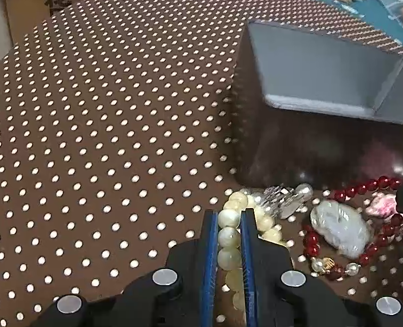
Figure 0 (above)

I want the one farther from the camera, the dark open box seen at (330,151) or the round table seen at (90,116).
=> the round table
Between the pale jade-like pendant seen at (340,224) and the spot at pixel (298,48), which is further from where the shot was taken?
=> the spot at pixel (298,48)
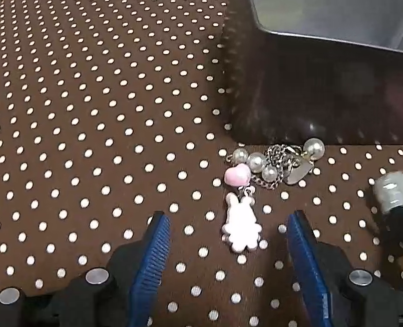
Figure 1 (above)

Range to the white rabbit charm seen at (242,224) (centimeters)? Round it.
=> approx. 13 centimeters
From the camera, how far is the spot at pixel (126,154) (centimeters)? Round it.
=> approx. 15 centimeters
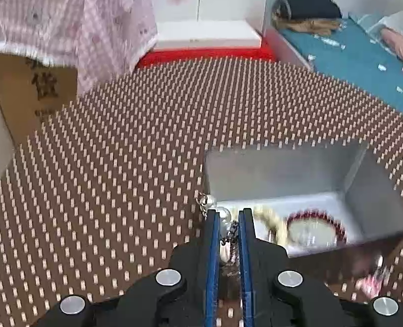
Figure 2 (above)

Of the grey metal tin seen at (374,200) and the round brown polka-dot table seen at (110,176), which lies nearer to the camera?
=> the grey metal tin
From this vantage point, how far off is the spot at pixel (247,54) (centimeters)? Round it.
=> approx. 142 centimeters
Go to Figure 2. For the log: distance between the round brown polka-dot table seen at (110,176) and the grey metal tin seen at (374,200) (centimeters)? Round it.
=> approx. 26 centimeters
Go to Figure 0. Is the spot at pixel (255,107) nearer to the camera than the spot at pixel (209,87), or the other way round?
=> the spot at pixel (255,107)
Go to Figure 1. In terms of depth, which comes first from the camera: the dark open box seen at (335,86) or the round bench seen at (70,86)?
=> the dark open box
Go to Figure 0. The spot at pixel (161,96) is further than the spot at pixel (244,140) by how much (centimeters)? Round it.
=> approx. 6 centimeters
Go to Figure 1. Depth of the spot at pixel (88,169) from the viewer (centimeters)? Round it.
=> approx. 15 centimeters
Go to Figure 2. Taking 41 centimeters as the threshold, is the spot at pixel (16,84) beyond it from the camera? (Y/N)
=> Y
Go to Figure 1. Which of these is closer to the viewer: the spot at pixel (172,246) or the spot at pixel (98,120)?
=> the spot at pixel (172,246)
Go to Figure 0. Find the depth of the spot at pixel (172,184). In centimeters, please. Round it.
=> approx. 19 centimeters
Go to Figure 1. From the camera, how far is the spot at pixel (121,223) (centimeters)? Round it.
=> approx. 13 centimeters
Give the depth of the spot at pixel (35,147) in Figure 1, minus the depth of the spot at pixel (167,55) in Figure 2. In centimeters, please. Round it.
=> -122 centimeters
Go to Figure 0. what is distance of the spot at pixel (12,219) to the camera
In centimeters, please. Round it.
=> approx. 16 centimeters
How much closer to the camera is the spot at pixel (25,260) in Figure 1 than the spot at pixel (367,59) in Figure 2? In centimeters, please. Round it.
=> 112 centimeters
